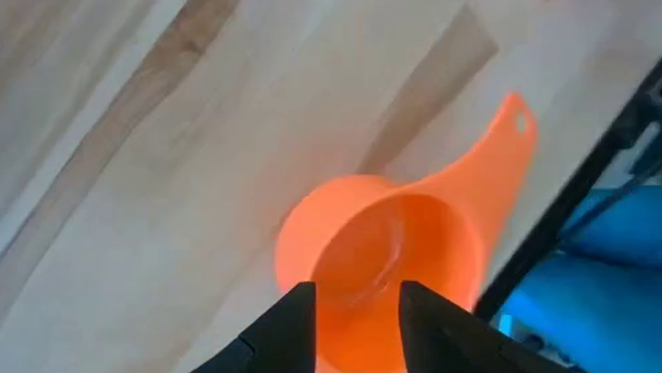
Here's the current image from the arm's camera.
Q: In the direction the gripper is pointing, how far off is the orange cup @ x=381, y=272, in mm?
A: 104 mm.
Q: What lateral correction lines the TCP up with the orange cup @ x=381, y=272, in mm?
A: 19 mm right.
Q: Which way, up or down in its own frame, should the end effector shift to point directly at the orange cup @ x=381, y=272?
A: Down.
